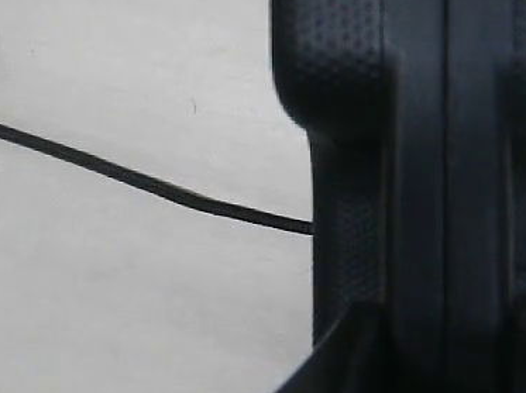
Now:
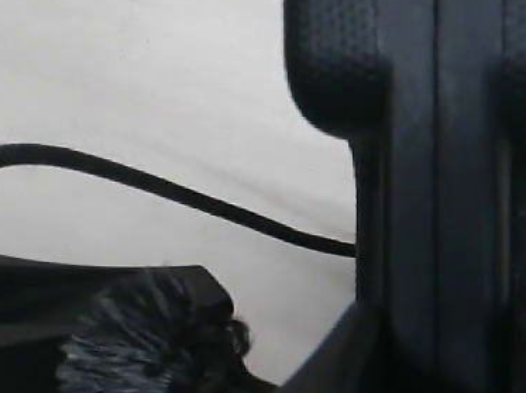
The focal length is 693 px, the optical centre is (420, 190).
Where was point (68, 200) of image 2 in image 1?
out of view
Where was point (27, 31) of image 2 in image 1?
out of view
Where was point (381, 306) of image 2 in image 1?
on the gripper
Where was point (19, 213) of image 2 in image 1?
out of view
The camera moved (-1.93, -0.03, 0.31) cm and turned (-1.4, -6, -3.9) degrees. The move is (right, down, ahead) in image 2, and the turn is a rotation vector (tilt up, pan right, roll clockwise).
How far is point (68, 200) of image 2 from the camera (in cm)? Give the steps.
Match in image 1: out of view, so can't triangulate
Depth ≈ 38.8 cm
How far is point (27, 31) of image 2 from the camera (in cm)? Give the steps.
Match in image 1: out of view, so can't triangulate
Depth ≈ 39.8 cm
